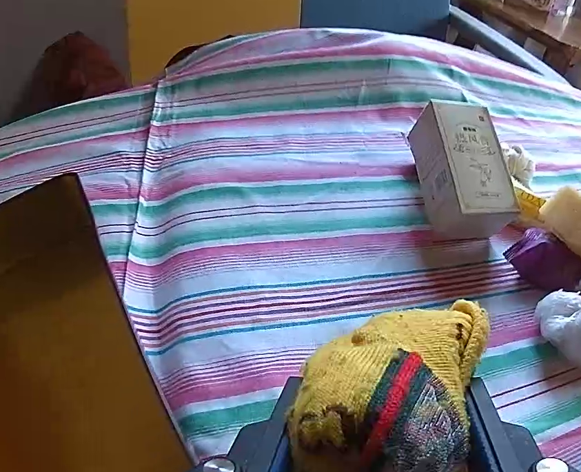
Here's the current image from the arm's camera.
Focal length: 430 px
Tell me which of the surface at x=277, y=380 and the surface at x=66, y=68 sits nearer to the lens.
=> the surface at x=277, y=380
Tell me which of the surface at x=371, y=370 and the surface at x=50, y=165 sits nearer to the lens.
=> the surface at x=371, y=370
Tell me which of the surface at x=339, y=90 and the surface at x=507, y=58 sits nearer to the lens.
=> the surface at x=339, y=90
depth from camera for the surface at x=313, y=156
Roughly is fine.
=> about 0.37 m
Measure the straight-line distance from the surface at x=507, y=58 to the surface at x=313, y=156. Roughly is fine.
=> about 0.61 m
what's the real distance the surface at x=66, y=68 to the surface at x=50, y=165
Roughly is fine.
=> about 0.51 m
